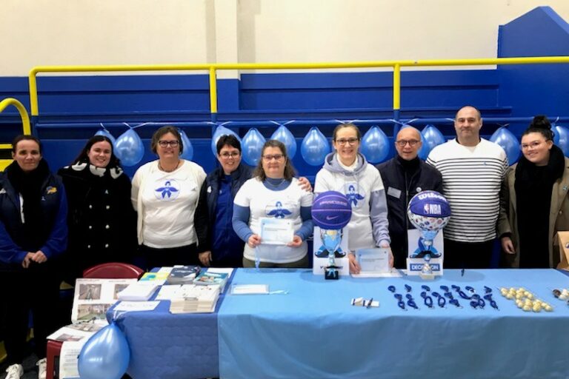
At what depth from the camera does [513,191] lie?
7.79 feet

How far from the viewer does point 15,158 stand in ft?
7.66

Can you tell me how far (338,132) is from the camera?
2.17m

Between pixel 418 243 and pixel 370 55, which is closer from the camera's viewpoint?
pixel 418 243

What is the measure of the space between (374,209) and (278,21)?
328cm

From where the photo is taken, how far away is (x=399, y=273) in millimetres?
2068

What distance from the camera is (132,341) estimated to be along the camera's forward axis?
1.58m

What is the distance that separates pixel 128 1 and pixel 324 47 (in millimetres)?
2238

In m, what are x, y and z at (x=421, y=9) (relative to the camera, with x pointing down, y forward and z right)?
(-2.05, 4.74, 1.56)

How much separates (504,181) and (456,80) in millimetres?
2662

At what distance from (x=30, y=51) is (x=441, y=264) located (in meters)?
4.88

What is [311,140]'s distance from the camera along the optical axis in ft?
10.7

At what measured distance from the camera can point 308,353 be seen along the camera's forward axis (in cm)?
156

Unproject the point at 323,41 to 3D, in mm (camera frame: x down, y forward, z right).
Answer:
(-1675, 4734, 441)

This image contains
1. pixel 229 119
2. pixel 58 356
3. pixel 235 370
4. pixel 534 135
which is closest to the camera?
pixel 235 370

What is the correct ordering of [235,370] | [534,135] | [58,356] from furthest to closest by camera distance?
[534,135] → [58,356] → [235,370]

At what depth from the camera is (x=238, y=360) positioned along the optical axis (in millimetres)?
1574

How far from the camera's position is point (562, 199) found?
224cm

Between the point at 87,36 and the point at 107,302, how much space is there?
12.0ft

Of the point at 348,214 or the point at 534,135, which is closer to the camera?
the point at 348,214

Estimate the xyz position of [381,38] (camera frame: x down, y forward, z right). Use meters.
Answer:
(-1.72, 4.78, 1.11)

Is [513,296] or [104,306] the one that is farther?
[104,306]

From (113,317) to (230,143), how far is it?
3.71 ft
